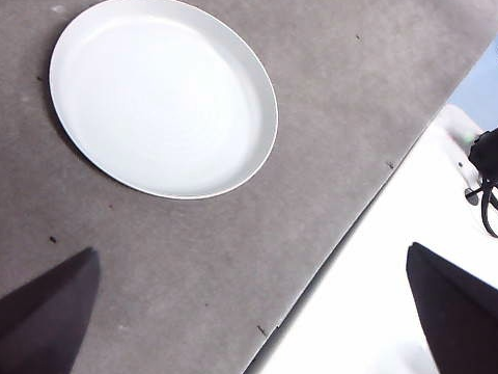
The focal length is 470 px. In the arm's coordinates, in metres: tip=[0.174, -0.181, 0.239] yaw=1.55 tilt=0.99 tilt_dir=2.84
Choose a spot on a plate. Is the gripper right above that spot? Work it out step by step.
Plate: pixel (162, 97)
Going straight down, the gripper lands at: (121, 371)
Error right in the picture ~ 0.000 m
Error up in the picture ~ 0.205 m
Picture right, in the arm's axes = (cos(yaw), sin(yaw)) = (cos(1.55), sin(1.55)) = (0.021, 1.000)
Picture up, in the arm's axes = (-sin(yaw), cos(yaw)) = (-1.000, 0.021)
Move = error right * picture right + error up * picture up = 0.000 * (0.021, 1.000) + 0.205 * (-1.000, 0.021) = (-0.205, 0.004) m
Target = tip + move = (0.174, -0.181) + (-0.205, 0.004) = (-0.031, -0.177) m
Distance to move = sqrt((-0.205)**2 + 0.004**2) = 0.205 m
Lined up (within 0.02 m)? 0.205 >= 0.02, so no
